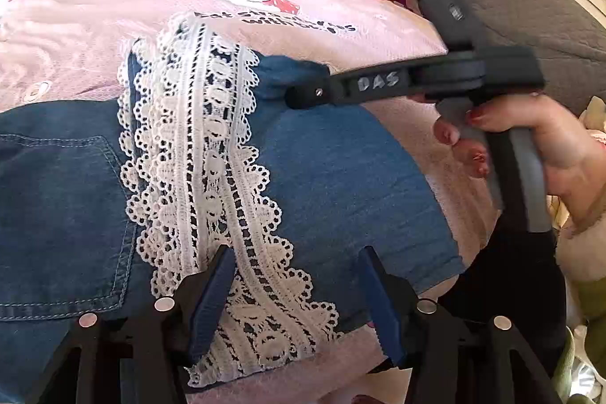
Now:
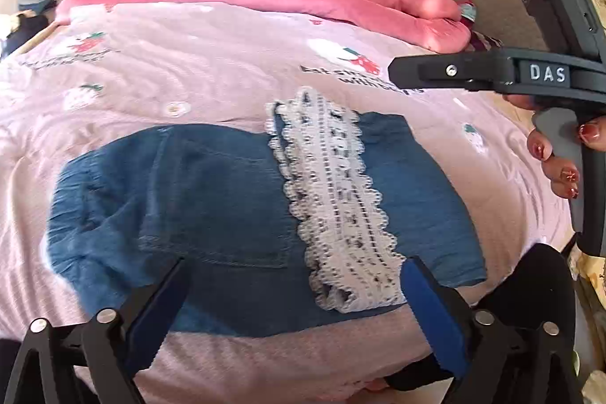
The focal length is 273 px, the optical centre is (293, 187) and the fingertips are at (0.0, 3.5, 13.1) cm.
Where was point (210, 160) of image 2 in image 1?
[24, 154]
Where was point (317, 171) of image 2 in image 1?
[172, 140]
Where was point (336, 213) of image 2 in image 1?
[192, 220]
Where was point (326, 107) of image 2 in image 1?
[208, 42]
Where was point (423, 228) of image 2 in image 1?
[347, 215]
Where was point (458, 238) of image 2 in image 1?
[408, 221]
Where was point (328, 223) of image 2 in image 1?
[180, 236]
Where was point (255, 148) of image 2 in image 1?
[97, 121]
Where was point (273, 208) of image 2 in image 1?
[104, 211]
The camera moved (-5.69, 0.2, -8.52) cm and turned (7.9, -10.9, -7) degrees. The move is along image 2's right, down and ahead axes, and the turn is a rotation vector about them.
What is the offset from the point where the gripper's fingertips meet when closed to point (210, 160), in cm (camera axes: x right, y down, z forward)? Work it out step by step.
In image 1: (24, 154)
Lens distortion: too large to triangulate
Depth by eye: about 20.1 cm
Right of the camera: about -6.3 cm
Down from the camera: about -2.1 cm
Offset = (right, down, depth) - fingertips = (-6.3, -2.1, 20.1) - (0.0, 3.5, 13.1) = (-6.3, -5.6, 7.0) cm
Between the fingers? no
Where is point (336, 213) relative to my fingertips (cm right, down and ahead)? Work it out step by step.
In image 1: (192, 220)
Lens distortion: small
Without the rotation = (192, 220) rotated by (-7.9, 10.9, 7) degrees = (241, 247)
Disparity in x = 241 - 336 = -95 px
Pixels from centre = 241 - 293 = -52 px
Depth = (focal length * move right - pixels from centre * move ahead) / disparity = (273 * (-5.69) - (-52) * (-8.52)) / (-95) = (-1553.37 - 443.04) / (-95) = -1996.41 / (-95) = 21.0 cm
Right of the camera = (x - centre x) * depth / focal length = (336 - 293) * 21.0 / 273 = 3.3 cm
Down from the camera = (y - centre y) * depth / focal length = (213 - 187) * 21.0 / 273 = 2.0 cm
Offset = (right, down, depth) - fingertips = (3.3, 2.0, 21.0) - (0.0, 3.5, 13.1) = (3.3, -1.5, 7.9) cm
Between the fingers? no
